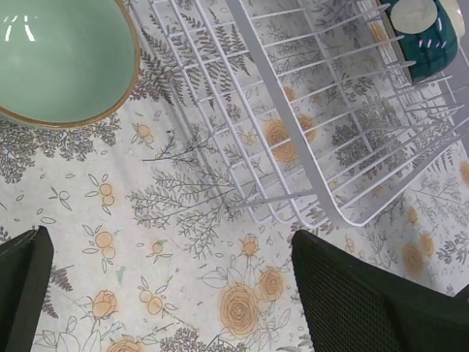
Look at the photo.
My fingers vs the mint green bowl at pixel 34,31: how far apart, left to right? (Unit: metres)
left 0.101 metres
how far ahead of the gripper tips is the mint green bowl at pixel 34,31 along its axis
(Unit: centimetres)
~19.7 centimetres
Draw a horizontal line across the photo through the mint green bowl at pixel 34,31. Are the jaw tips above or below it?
below
